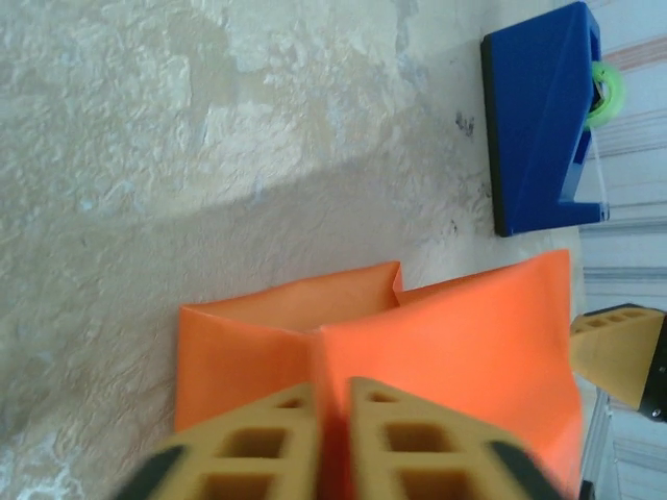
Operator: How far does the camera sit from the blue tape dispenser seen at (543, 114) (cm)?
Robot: approximately 27.8 cm
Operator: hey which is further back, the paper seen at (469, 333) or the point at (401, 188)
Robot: the point at (401, 188)
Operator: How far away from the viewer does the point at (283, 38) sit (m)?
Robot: approximately 0.153 m
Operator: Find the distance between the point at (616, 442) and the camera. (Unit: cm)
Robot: approximately 69.2 cm
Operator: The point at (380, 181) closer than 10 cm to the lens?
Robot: no
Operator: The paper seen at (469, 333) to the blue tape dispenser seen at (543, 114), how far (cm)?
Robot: approximately 21.7 cm
